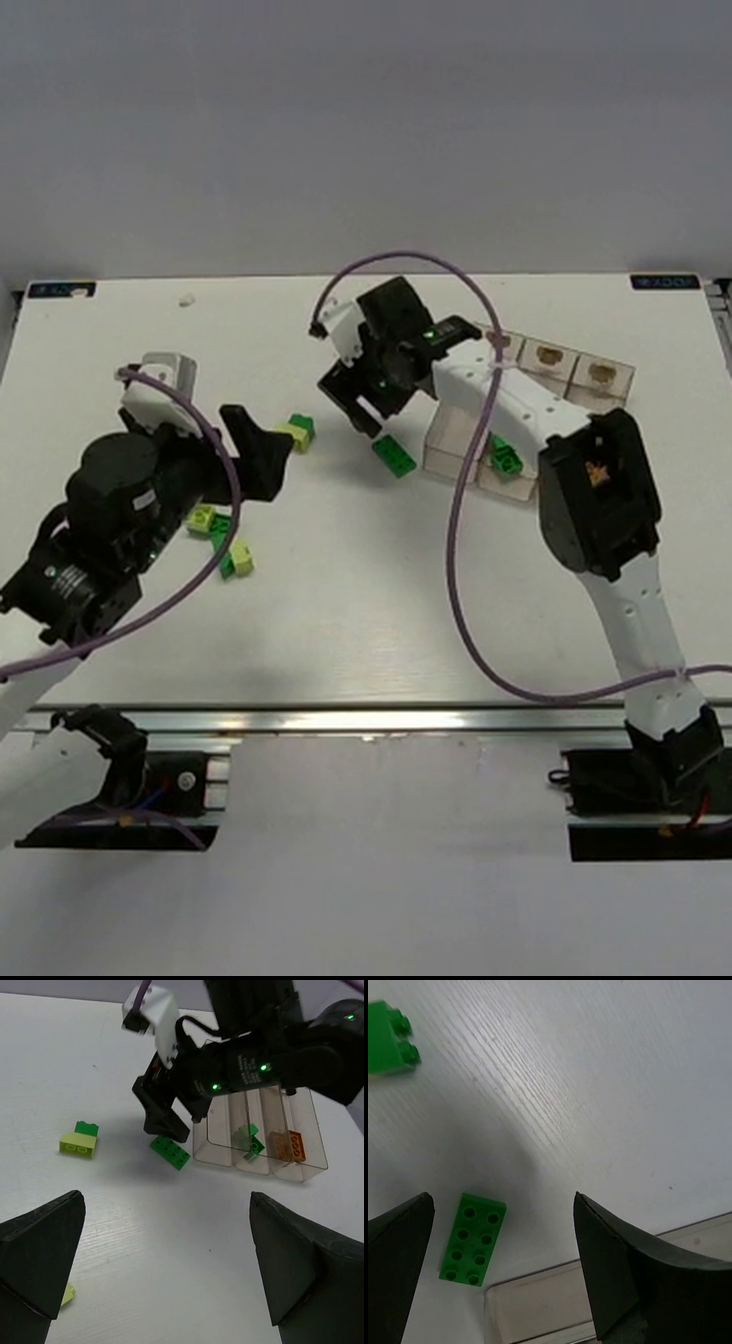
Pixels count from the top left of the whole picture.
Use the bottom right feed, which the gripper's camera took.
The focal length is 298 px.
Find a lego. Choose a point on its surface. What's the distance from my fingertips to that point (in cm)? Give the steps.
Where the fingertips would meet: at (502, 1199), depth: about 14.9 cm
Lego: at (471, 1238), depth: about 20.3 cm
Forward = object depth - fingertip depth = 20.3 - 14.9 = 5.4 cm
Right of the fingertips: about -2.4 cm
Down from the fingertips: about 3.2 cm
Straight-line distance = sqrt(forward^2 + right^2 + down^2) = sqrt(5.4^2 + (-2.4)^2 + 3.2^2) = 6.7 cm
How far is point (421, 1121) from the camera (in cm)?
18.8
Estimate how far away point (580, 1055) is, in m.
0.189
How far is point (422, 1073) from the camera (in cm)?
18.1
